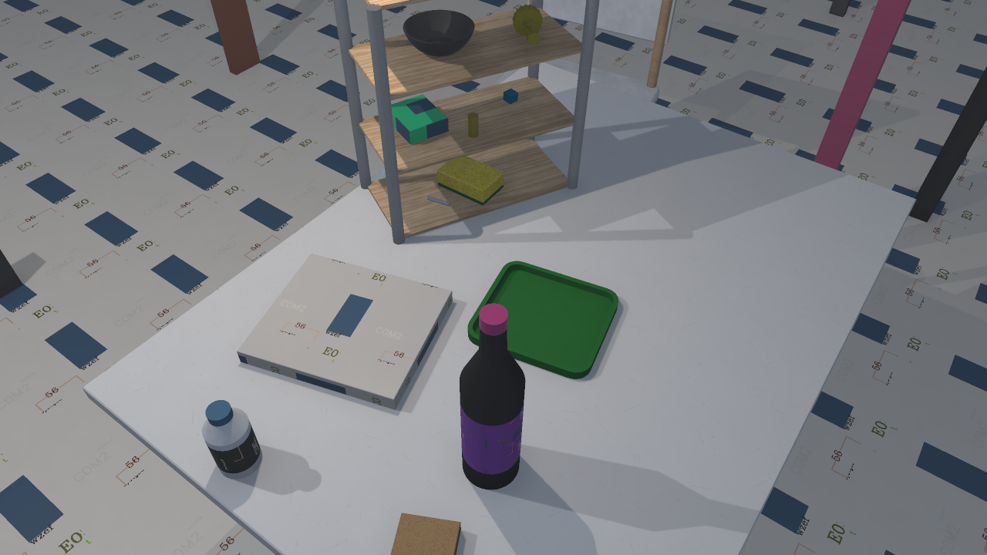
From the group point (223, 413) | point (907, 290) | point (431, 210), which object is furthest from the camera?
point (907, 290)

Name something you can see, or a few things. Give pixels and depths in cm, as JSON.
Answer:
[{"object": "cylinder", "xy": [473, 125], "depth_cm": 122.7}, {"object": "bowl", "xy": [439, 31], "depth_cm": 119.6}]

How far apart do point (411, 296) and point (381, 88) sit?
0.32 metres

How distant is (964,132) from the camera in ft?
7.11

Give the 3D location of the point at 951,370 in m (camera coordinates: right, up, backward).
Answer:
(1.239, -0.251, -1.975)

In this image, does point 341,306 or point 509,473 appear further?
point 341,306

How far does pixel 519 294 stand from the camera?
1187 millimetres

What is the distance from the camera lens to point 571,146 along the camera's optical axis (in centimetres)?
131.8

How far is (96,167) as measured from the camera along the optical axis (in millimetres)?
2550

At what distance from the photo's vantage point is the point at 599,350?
111.1 centimetres

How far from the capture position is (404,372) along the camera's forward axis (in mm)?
1045

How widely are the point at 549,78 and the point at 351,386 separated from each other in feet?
3.07

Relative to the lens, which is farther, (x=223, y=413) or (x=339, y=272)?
(x=339, y=272)

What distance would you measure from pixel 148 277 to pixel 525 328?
4.942 feet

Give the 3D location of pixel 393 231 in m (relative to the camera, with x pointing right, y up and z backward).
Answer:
(-0.171, 0.078, -1.251)

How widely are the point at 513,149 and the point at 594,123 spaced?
200 millimetres

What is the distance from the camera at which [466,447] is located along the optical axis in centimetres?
90.2

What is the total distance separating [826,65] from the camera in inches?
122.03
